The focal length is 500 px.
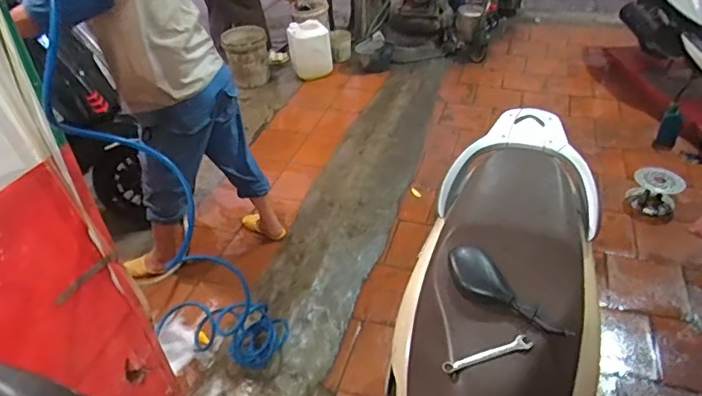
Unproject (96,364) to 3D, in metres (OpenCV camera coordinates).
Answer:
(-0.557, 0.364, 1.135)

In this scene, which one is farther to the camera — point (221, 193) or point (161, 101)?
point (221, 193)

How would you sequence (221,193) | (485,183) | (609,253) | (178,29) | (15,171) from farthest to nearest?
(221,193) → (609,253) → (178,29) → (485,183) → (15,171)

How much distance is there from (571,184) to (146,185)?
1.574 m

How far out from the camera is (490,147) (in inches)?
51.44

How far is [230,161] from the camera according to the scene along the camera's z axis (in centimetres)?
206.2

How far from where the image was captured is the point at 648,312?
5.959 ft

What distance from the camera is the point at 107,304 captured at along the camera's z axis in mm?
1141

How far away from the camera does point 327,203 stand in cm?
246.1

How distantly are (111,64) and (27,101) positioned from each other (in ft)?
2.799

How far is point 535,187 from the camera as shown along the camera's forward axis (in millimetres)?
1216

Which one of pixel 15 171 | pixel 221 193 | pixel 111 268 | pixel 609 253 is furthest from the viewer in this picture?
pixel 221 193

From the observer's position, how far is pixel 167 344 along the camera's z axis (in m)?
2.017

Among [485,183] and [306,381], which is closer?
[485,183]

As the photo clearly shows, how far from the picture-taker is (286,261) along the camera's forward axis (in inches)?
86.74

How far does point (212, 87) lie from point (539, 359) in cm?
143.3

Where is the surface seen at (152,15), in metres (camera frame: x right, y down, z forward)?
(-0.620, -0.569, 1.583)

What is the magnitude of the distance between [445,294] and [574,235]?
1.174 feet

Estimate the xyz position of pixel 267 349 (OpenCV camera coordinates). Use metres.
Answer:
(-0.293, 0.531, 1.795)

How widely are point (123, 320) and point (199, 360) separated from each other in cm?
79.4

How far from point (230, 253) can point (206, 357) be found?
0.656m

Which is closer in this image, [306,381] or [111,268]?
[111,268]

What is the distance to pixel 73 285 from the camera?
1.051 metres
